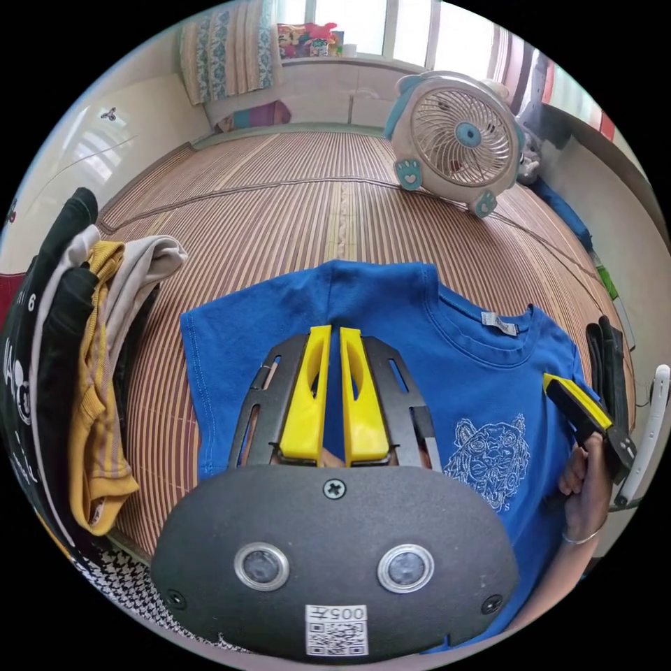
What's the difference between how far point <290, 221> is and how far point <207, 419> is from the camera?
12.5 cm
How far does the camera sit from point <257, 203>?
32.9 cm
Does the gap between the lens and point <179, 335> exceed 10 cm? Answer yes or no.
yes
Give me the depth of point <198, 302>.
22.9 cm
